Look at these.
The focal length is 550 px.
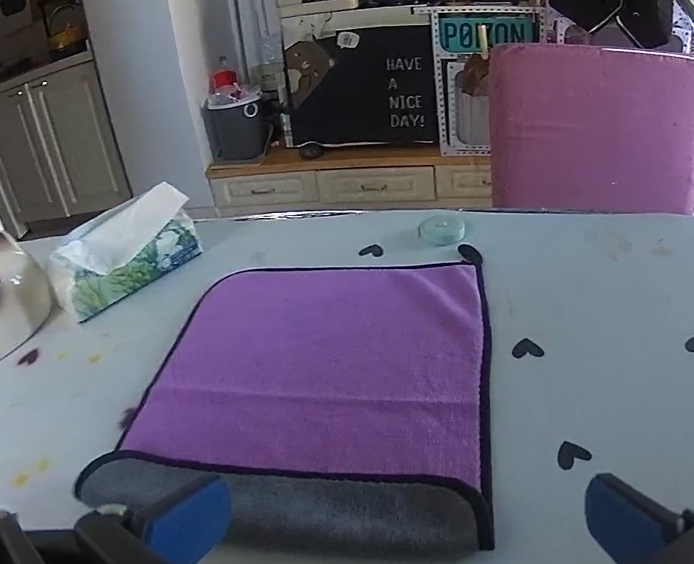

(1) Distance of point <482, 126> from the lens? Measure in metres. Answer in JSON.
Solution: {"estimate_m": 1.99}
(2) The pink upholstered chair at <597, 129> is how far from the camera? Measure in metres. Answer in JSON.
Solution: {"estimate_m": 1.66}
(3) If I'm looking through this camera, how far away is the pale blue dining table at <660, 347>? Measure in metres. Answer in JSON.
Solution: {"estimate_m": 0.42}
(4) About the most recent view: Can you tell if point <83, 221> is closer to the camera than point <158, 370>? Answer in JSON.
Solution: {"estimate": false}
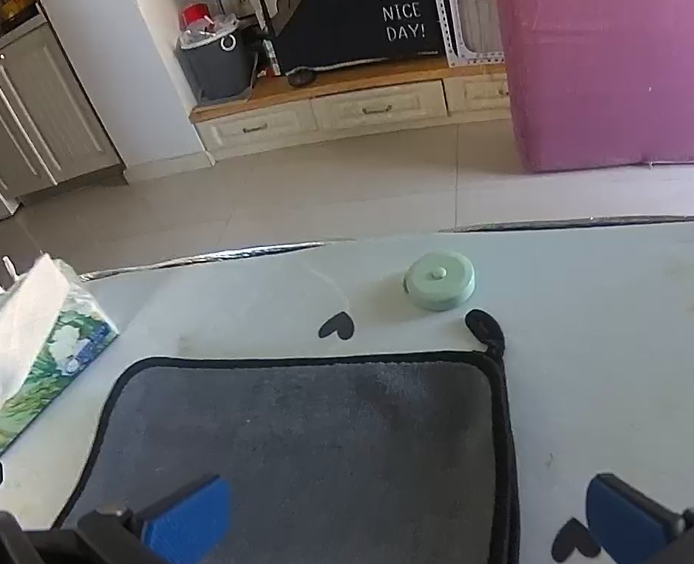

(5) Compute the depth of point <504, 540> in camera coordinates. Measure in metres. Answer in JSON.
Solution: {"estimate_m": 0.23}
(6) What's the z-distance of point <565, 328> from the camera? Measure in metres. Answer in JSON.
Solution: {"estimate_m": 0.35}
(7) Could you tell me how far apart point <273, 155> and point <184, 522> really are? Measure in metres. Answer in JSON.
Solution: {"estimate_m": 2.12}
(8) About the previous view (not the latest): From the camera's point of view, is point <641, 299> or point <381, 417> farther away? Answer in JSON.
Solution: {"estimate": "point <641, 299>"}
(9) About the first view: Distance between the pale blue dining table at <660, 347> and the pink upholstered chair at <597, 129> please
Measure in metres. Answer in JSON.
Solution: {"estimate_m": 1.48}
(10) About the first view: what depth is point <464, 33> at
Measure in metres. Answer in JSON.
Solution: {"estimate_m": 1.82}
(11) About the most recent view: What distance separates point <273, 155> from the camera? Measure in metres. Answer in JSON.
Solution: {"estimate_m": 2.14}
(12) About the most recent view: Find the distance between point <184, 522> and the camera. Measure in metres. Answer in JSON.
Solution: {"estimate_m": 0.10}
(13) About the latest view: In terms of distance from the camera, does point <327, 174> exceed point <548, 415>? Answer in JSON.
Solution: {"estimate": true}
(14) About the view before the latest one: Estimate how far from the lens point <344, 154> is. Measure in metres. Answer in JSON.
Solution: {"estimate_m": 2.26}
